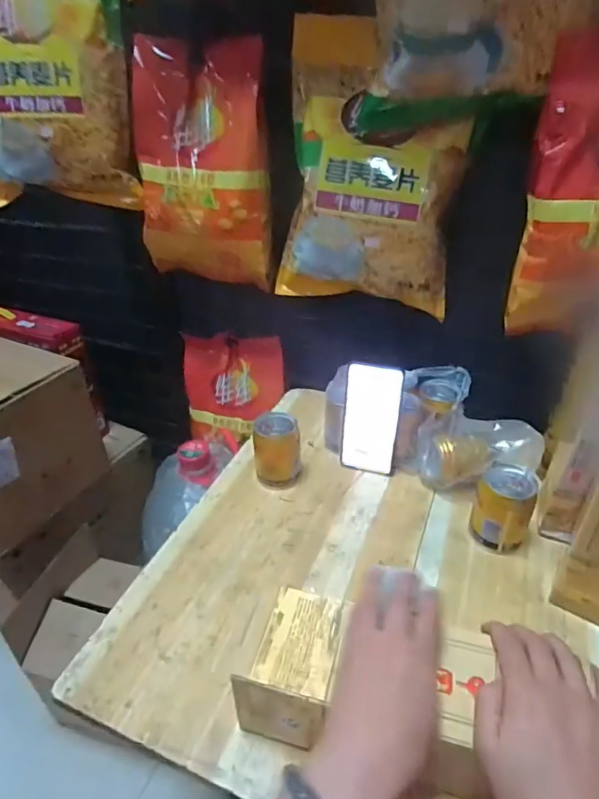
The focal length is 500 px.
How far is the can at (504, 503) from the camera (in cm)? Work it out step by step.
Edges: (514, 465), (494, 550)
True span across the line of sight ≈ 10.5 cm
Apparent span = √((514 − 494)² + (550 − 465)²) = 87 px
Depth = focal length × true span / apparent span = 500 × 10.5 / 87 = 60.3 cm
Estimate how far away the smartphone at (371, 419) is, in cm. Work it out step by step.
Edges: (376, 366), (365, 471)
True span across the line of sight ≈ 14.8 cm
Apparent span = √((376 − 365)² + (471 − 366)²) = 106 px
Depth = focal length × true span / apparent span = 500 × 14.8 / 106 = 69.8 cm
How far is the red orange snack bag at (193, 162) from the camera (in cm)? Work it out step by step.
Edges: (214, 43), (225, 282)
True span across the line of sight ≈ 38.6 cm
Apparent span = √((225 − 214)² + (282 − 43)²) = 239 px
Depth = focal length × true span / apparent span = 500 × 38.6 / 239 = 80.8 cm
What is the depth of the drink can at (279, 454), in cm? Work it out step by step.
Edges: (273, 411), (280, 488)
True span across the line of sight ≈ 10.7 cm
Apparent span = √((280 − 273)² + (488 − 411)²) = 77 px
Depth = focal length × true span / apparent span = 500 × 10.7 / 77 = 69.5 cm
